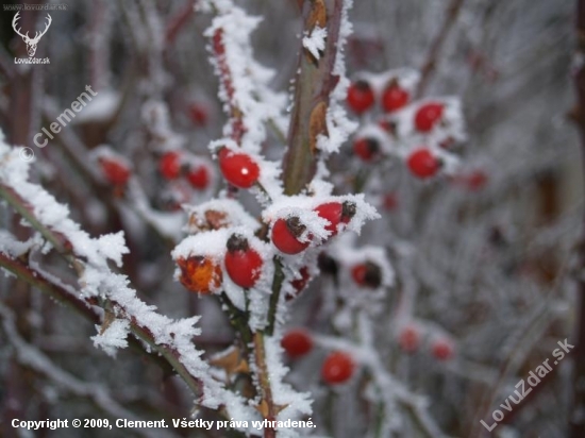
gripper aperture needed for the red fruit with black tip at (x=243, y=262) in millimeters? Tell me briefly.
About 11 mm, judging by the image.
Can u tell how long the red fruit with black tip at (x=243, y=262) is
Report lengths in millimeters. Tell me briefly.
Somewhere around 17 mm.
